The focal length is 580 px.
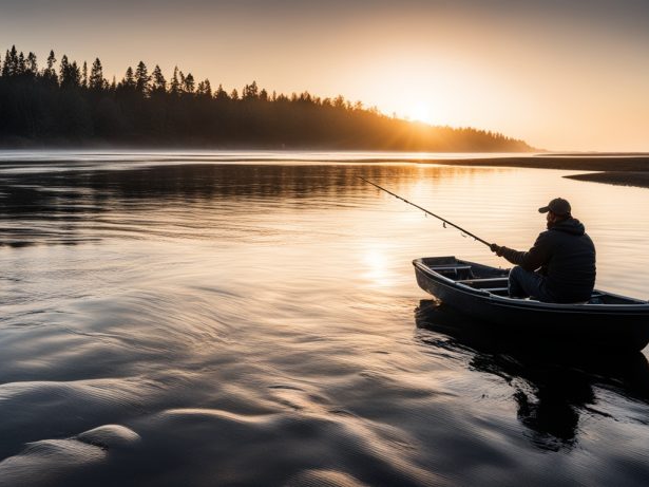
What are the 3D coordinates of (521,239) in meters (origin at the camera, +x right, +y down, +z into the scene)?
(7.39, -0.16, 21.44)

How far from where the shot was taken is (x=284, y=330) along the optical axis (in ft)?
33.8

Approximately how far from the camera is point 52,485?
528 cm

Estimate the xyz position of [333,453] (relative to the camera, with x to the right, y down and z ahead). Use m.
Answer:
(0.10, 2.17, 5.96)

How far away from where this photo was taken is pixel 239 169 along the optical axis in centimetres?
6886

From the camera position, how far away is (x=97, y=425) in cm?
645

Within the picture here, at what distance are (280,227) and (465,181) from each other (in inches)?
1436

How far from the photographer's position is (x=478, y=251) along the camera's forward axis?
18726mm

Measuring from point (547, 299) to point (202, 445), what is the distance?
239 inches

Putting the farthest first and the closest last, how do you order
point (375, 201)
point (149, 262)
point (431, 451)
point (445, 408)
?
point (375, 201) > point (149, 262) > point (445, 408) > point (431, 451)

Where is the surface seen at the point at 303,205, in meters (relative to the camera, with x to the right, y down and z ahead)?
(-1.15, -2.08, 31.59)

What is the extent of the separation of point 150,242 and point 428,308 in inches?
421

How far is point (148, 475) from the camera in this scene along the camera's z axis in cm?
549

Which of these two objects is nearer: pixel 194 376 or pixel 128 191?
pixel 194 376

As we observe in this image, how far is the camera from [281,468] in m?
5.65

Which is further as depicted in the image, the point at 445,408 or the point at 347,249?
the point at 347,249

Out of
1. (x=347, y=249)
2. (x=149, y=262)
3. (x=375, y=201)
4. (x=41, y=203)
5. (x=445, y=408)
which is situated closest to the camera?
(x=445, y=408)

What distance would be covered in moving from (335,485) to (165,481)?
1585 mm

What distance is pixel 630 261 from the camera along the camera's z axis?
17.3m

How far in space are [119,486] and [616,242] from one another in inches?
784

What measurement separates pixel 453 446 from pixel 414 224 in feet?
65.6

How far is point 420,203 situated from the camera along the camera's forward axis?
33888mm

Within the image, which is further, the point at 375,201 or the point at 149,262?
the point at 375,201
